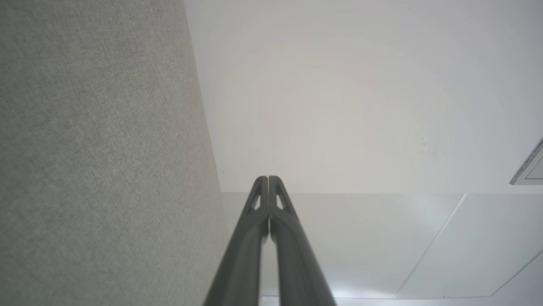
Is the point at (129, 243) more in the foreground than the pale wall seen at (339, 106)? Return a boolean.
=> True
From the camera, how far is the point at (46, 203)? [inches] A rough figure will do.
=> Estimated at 5in.
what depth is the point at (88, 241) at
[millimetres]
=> The camera is 141mm from the point at (88, 241).
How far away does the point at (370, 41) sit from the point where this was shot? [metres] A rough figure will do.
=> It's roughly 0.47m from the lens.
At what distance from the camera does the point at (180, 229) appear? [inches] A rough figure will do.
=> Roughly 11in.
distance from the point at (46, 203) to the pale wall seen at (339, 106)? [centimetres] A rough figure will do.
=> Looks like 57cm.
